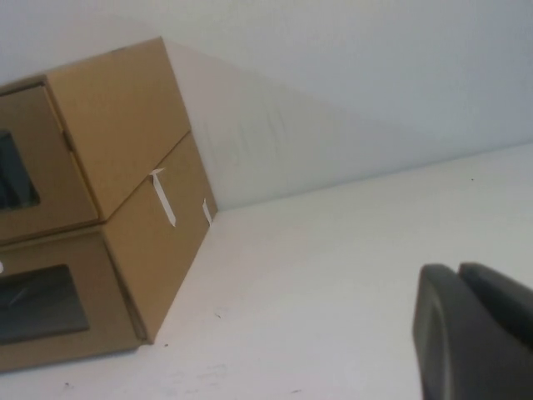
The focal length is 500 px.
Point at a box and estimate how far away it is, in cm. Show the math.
Pixel: (92, 291)
Opposite edges: (81, 229), (150, 343)
Apparent size = sqrt((150 - 81)^2 + (343 - 229)^2) = 133 px
Actual size: about 14.3 cm
Distance = focal length * actual size / apparent size = 500 * 14.3 / 133 = 53.8 cm
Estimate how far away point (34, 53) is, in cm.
76.0
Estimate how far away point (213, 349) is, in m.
0.497
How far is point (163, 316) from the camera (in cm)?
58.0
